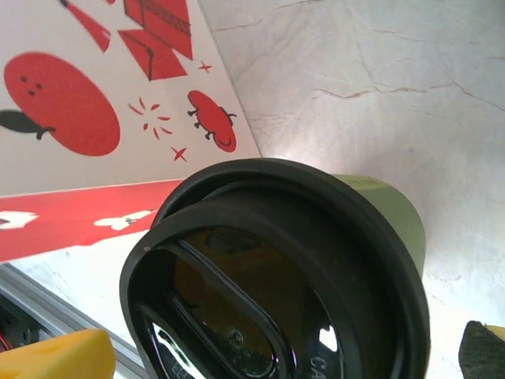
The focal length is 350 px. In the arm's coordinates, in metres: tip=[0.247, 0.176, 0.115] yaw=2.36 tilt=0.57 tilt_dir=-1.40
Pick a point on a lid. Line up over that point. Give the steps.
Lid: pixel (279, 311)
Where the gripper would land: (288, 346)
Error right in the image ≈ 0.003 m
Error up in the image ≈ 0.014 m
Image right, in the arm's axes = (cos(yaw), sin(yaw)) = (cos(2.36), sin(2.36)) = (-0.710, 0.704)
Image up, in the arm's axes = (-sin(yaw), cos(yaw)) = (-0.704, -0.710)
Move = error right × image right + error up × image up = 0.003 × (-0.710, 0.704) + 0.014 × (-0.704, -0.710) = (-0.012, -0.008) m
Goal = tip + move = (0.247, 0.176) + (-0.012, -0.008) = (0.235, 0.168) m
Distance to move = √((-0.012)² + (-0.008)²) = 0.014 m
Already lined up (within 0.02 m)? 0.014 < 0.02, so yes
